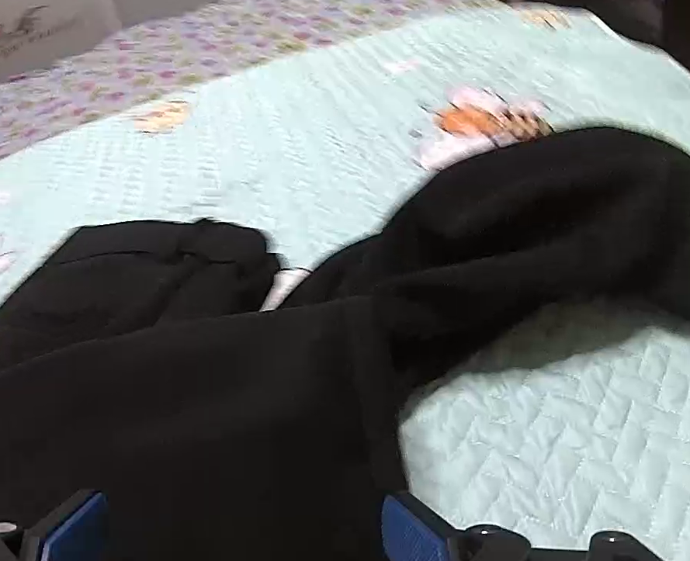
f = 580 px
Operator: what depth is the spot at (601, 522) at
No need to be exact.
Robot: ~9 inches
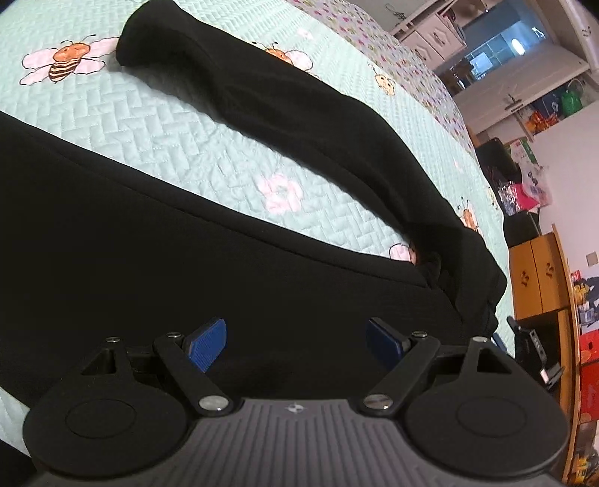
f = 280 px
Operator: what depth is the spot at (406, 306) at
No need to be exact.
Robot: ~12 inches
